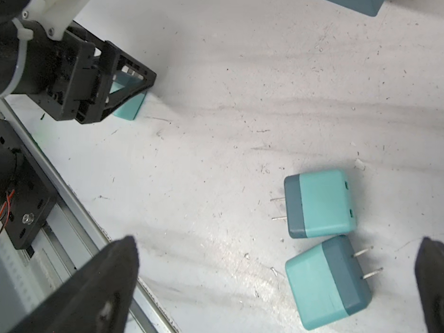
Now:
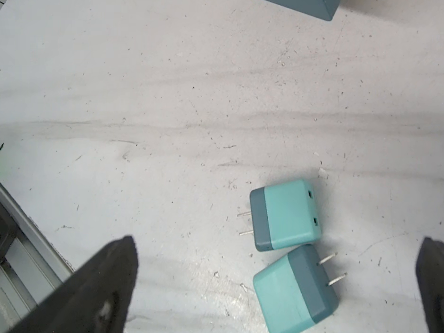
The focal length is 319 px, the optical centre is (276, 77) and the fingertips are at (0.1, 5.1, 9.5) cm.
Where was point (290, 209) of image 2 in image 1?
[326, 199]
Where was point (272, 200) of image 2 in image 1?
[307, 188]
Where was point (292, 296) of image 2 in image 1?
[325, 285]
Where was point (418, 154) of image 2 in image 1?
out of view
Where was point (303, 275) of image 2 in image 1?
[338, 266]
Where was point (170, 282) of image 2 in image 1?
[201, 258]
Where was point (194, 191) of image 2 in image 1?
[226, 172]
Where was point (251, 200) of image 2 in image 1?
[285, 186]
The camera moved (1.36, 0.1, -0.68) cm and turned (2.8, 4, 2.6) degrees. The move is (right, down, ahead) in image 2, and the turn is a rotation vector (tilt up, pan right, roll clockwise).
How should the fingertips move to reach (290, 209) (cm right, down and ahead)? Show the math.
Same point in image 1: (326, 199)
Lens distortion: small
Corrected for the turn = (326, 199) rotated by (-2.8, -4, -2.6) degrees = (310, 214)
Disparity in x = 310 - 290 = 20 px
Pixels from centre = 310 - 276 = 34 px
Depth = (focal length × move right - pixels from centre × move ahead) / disparity = (319 × 1.36 - 34 × (-0.68)) / 20 = (433.84 - (-23.12)) / 20 = 456.96 / 20 = 22.8 cm
Right of the camera ≈ 1.0 cm
Down from the camera ≈ 8.9 cm
Offset = (right, down, depth) - fingertips = (1.0, 8.9, 22.8) - (0.1, 5.1, 9.5) = (0.9, 3.8, 13.3) cm
Would closing now pinch that exact spot? no
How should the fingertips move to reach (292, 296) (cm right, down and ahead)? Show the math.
Same point in image 1: (325, 285)
Lens distortion: small
Corrected for the turn = (325, 285) rotated by (-2.8, -4, -2.6) degrees = (314, 304)
Disparity in x = 314 - 292 = 22 px
Pixels from centre = 314 - 276 = 38 px
Depth = (focal length × move right - pixels from centre × move ahead) / disparity = (319 × 1.36 - 38 × (-0.68)) / 22 = (433.84 - (-25.84)) / 22 = 459.68 / 22 = 20.9 cm
Right of the camera ≈ 1.0 cm
Down from the camera ≈ 13.4 cm
Offset = (right, down, depth) - fingertips = (1.0, 13.4, 20.9) - (0.1, 5.1, 9.5) = (0.9, 8.3, 11.4) cm
Would closing now pinch that exact spot? no
